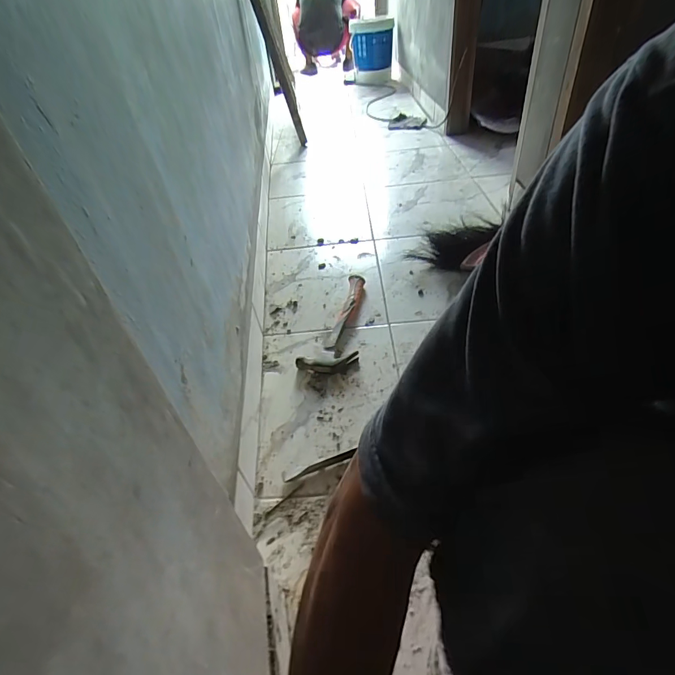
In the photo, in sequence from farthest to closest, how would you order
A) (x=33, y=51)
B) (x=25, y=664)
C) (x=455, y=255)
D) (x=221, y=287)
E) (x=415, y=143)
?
(x=415, y=143)
(x=455, y=255)
(x=221, y=287)
(x=33, y=51)
(x=25, y=664)

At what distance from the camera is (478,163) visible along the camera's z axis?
1.553m

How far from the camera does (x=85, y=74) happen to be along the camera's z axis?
325 mm

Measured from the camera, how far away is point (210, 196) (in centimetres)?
66.9

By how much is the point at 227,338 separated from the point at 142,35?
0.395 metres

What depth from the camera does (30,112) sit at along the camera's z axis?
247 mm

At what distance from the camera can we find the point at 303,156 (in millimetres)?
1910

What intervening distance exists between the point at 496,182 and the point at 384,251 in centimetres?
59.1

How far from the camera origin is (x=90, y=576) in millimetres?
155

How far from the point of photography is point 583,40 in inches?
32.03

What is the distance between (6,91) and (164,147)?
278mm

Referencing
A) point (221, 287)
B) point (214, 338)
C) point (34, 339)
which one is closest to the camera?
point (34, 339)

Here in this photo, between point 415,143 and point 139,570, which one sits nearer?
point 139,570

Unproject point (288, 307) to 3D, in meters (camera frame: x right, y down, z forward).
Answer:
(-0.120, -0.075, 1.000)

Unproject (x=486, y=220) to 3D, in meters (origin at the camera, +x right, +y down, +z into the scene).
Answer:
(0.422, -0.331, 1.146)

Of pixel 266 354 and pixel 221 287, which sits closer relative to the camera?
pixel 221 287

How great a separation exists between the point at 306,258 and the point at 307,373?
0.469 metres

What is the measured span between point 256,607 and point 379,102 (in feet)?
9.195

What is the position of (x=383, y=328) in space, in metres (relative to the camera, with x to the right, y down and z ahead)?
(0.103, -0.020, 0.904)

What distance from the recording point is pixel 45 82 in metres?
0.267

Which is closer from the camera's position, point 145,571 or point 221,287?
point 145,571

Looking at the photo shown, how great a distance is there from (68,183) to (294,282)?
0.813 m

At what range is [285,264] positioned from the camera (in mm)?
1157
